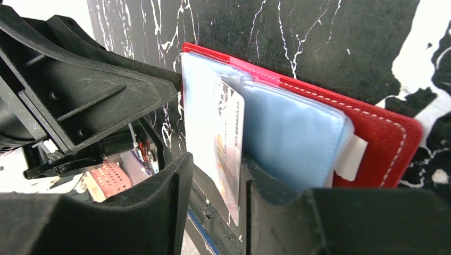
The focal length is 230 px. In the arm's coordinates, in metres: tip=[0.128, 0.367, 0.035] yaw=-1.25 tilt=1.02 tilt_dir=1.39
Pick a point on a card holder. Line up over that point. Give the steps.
Card holder: at (390, 131)
Where the gripper would land: (217, 155)
Gap right in the image: about 0.084 m
Gap up in the image: about 0.046 m
Image right, in the arm's axes = (cos(yaw), sin(yaw)) = (cos(-1.25), sin(-1.25)) = (0.315, -0.949)
Image up, in the arm's axes = (-sin(yaw), cos(yaw)) = (0.949, 0.315)
Move = gap right * image right + gap up * image up = 0.084 * (0.315, -0.949) + 0.046 * (0.949, 0.315) = (0.070, -0.065) m
Target = tip + move = (0.128, 0.367) + (0.070, -0.065) = (0.198, 0.302) m
Length of the move = sqrt(0.070^2 + (-0.065)^2) = 0.096 m
Lined up already (within 0.02 m)? 0.096 >= 0.02, so no
